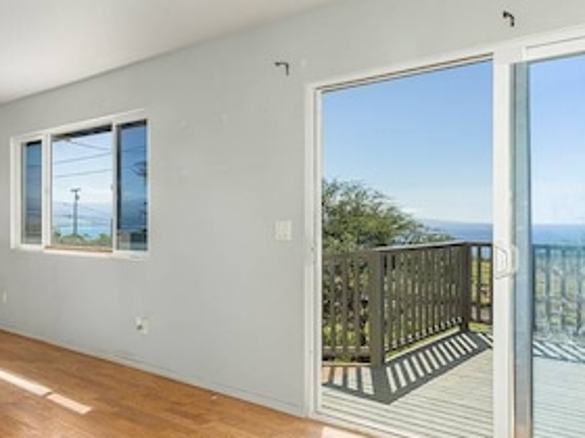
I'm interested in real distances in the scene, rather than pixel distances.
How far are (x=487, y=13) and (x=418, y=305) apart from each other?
2866mm

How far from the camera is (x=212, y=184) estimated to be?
4013 millimetres

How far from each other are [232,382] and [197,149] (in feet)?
5.45

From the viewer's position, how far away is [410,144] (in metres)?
4.96

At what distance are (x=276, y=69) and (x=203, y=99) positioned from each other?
721 millimetres

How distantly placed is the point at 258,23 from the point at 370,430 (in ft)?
8.50

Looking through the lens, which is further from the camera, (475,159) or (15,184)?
(15,184)

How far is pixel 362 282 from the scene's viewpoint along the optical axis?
178 inches

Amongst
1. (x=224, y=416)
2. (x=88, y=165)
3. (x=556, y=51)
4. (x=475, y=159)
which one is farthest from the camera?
(x=88, y=165)

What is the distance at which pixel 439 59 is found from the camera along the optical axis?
2.87m

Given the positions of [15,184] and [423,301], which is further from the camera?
[15,184]

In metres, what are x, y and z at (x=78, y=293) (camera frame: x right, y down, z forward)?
(-1.94, 0.68, 5.21)

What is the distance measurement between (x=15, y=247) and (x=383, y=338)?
3.99 meters

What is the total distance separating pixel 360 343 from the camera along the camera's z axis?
4.56 meters

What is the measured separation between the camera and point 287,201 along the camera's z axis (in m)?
3.53

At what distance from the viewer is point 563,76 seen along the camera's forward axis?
8.36ft

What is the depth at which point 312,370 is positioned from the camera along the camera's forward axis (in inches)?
134

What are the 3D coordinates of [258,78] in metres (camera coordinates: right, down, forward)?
(-0.22, -0.92, 3.72)

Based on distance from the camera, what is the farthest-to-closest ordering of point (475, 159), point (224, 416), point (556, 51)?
point (475, 159), point (224, 416), point (556, 51)

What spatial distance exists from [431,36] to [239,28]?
55.8 inches

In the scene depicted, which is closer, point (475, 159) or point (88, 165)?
point (475, 159)

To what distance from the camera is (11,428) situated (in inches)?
129

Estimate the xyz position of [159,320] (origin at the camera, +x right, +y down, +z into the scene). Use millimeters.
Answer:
(-1016, 785, 4392)
